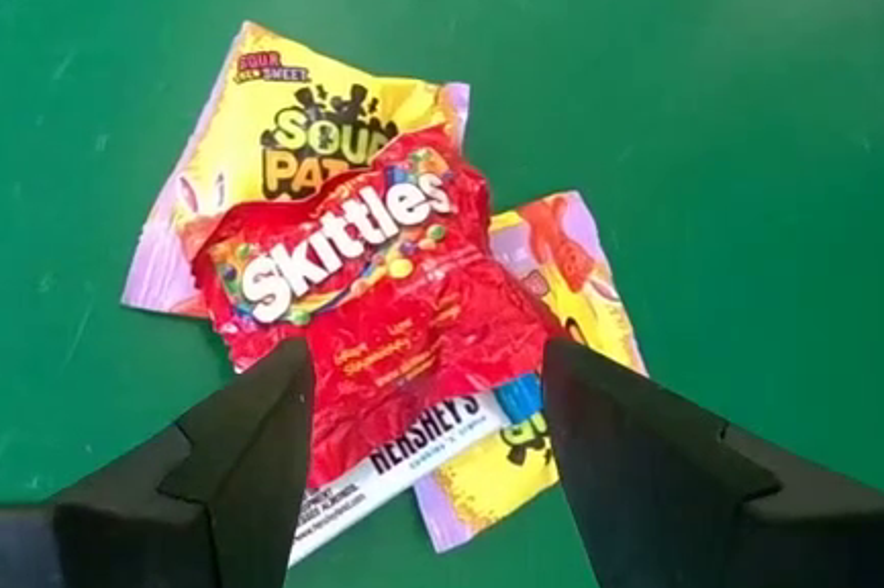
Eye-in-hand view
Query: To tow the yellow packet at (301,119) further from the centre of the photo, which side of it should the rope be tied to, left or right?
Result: left
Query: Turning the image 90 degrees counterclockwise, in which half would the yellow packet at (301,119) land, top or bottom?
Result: bottom
